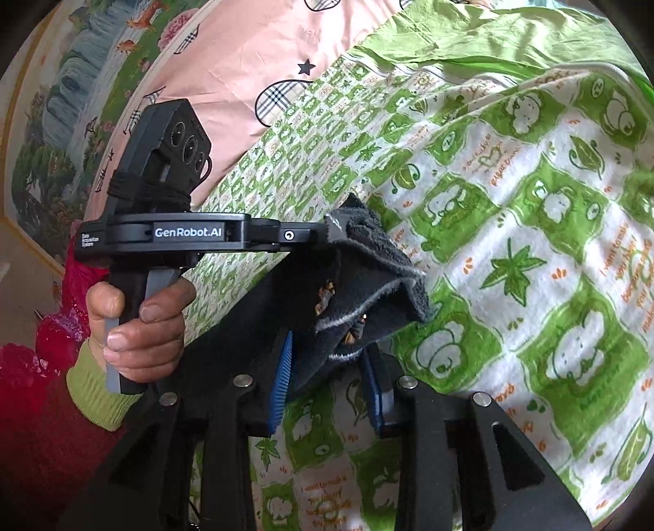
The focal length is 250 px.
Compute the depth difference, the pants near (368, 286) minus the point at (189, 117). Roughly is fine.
-0.04 metres.

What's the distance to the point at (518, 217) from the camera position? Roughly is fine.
0.08 metres.

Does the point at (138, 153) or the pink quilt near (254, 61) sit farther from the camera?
The pink quilt near (254, 61).

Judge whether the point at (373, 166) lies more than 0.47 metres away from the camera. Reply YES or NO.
NO.

